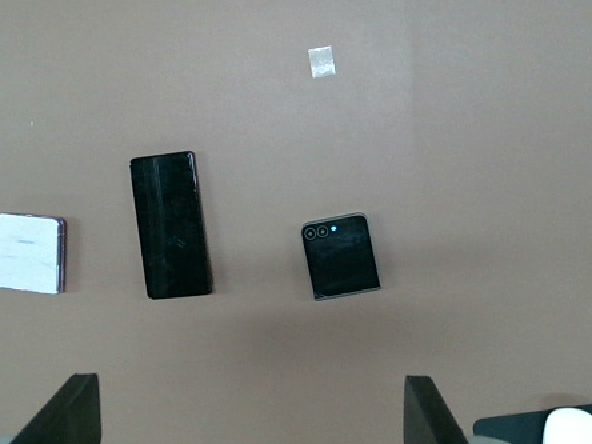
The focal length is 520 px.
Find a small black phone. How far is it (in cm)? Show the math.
Position in the image: (342, 256)
Opposite edges: (332, 217), (348, 295)
Size in the image = √((348 − 332)² + (295 − 217)²) = 80 px
True size ≈ 8.5 cm
Depth = focal length × true size ÷ size in the image = 520 × 8.5 ÷ 80 = 55.2 cm
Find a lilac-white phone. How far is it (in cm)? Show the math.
Position in the image: (32, 254)
Opposite edges: (30, 215), (30, 292)
Size in the image = 292 − 215 = 77 px
True size ≈ 8.7 cm
Depth = focal length × true size ÷ size in the image = 520 × 8.7 ÷ 77 = 58.8 cm
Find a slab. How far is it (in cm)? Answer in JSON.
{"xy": [171, 224], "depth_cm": 56.0}
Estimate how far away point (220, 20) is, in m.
0.545
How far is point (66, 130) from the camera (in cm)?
57.1
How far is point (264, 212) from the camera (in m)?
0.560
